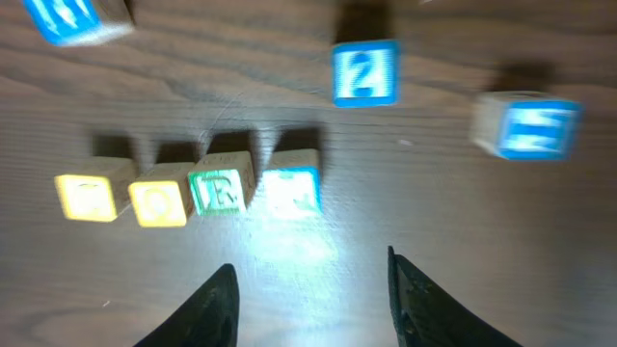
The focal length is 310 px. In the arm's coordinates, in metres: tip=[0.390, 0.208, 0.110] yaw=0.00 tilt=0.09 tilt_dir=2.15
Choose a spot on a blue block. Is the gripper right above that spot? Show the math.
Blue block: pixel (364, 61)
Spot straight below the gripper: (313, 182)
Offset right in the picture ~ 0.023 m
Offset up in the picture ~ 0.064 m
Picture right, in the arm's axes = (cos(yaw), sin(yaw)) = (cos(0.00), sin(0.00)) = (1.000, 0.000)
Picture up, in the arm's axes = (-sin(yaw), cos(yaw)) = (0.000, 1.000)
Move = offset right * picture right + offset up * picture up = 0.023 * (1.000, 0.000) + 0.064 * (0.000, 1.000) = (0.023, 0.064) m
Target = tip + move = (0.390, 0.208) + (0.023, 0.064) = (0.413, 0.272) m
Distance to move = sqrt(0.023**2 + 0.064**2) = 0.068 m
Lined up (within 0.02 m)? 0.068 >= 0.02, so no
